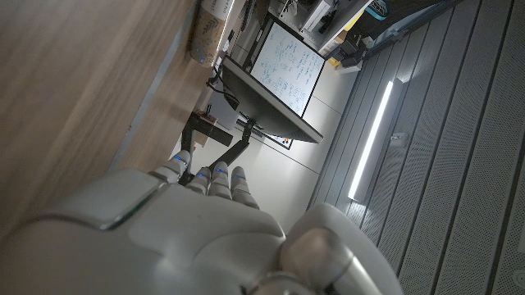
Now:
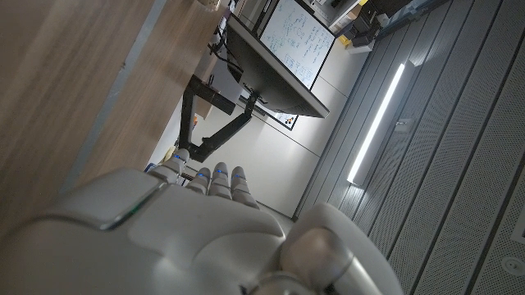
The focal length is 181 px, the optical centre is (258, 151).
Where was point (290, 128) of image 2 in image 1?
[288, 147]
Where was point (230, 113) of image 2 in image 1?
[227, 144]
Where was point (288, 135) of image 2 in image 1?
[286, 154]
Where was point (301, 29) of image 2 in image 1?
[292, 55]
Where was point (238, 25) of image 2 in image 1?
[231, 64]
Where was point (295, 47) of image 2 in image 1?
[288, 70]
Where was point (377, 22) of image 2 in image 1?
[363, 44]
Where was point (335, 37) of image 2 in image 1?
[324, 59]
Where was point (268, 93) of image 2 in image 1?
[263, 120]
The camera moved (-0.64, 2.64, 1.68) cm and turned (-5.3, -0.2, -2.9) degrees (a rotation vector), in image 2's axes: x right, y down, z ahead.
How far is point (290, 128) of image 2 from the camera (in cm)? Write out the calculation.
In image 1: (288, 147)
Lens distortion: small
With the camera's turn undone = (288, 147) rotated by (5.3, 0.2, 2.9) degrees = (289, 132)
Shift in y = 132 - 128 = 4 px, too small to triangulate
Depth: about 209.2 cm
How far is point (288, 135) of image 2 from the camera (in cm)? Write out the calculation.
In image 1: (286, 154)
Lens distortion: small
With the camera's turn undone = (286, 154) rotated by (5.3, 0.2, 2.9) degrees = (287, 139)
Shift in y = 139 - 135 = 4 px, too small to triangulate
Depth: about 233.6 cm
